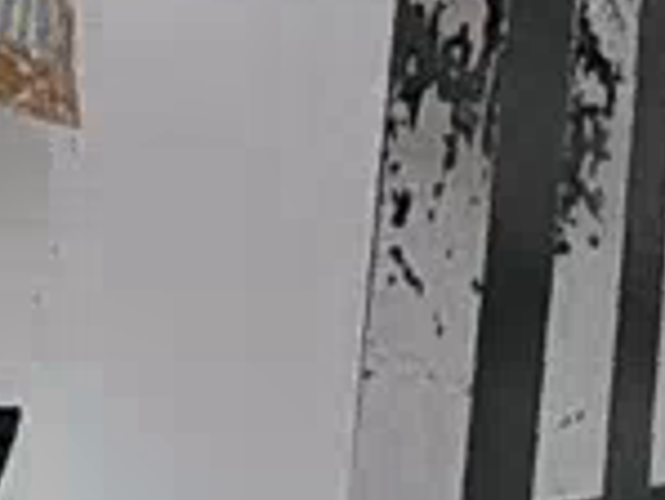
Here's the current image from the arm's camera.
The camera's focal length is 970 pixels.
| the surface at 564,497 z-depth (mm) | 2483 |
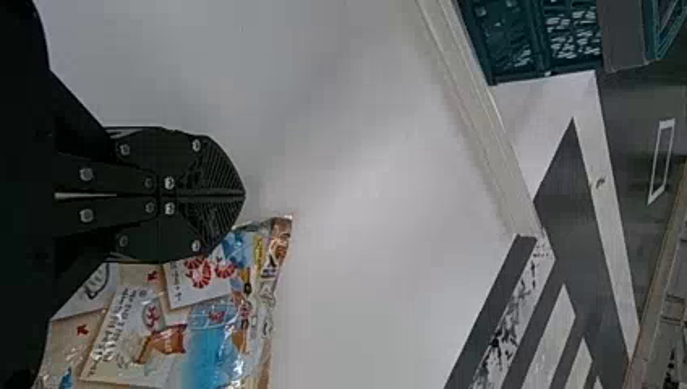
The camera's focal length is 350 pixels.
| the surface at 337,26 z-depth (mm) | 284 |
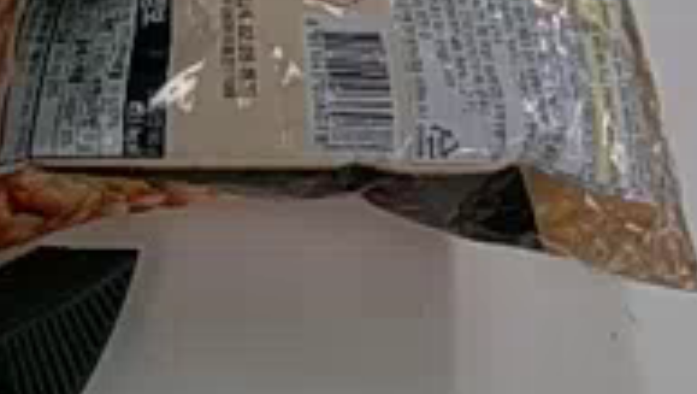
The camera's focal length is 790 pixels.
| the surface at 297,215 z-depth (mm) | 247 |
